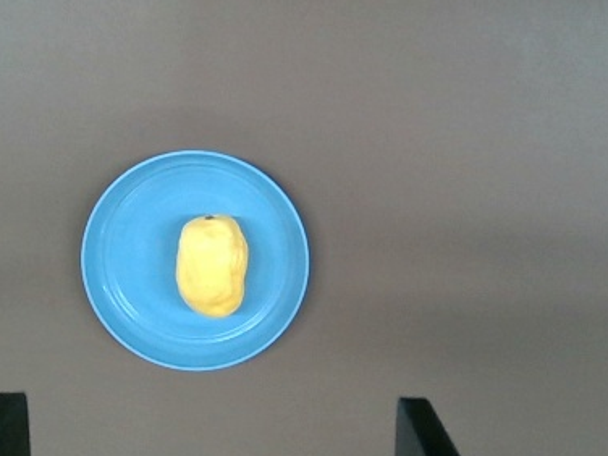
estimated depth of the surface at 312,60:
0.535 m
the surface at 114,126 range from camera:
0.536 m
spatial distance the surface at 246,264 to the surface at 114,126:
0.169 m
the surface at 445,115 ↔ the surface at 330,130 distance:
0.101 m
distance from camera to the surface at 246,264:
0.561 m
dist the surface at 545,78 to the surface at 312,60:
0.204 m
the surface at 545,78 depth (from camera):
0.551 m
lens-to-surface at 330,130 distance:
0.548 m
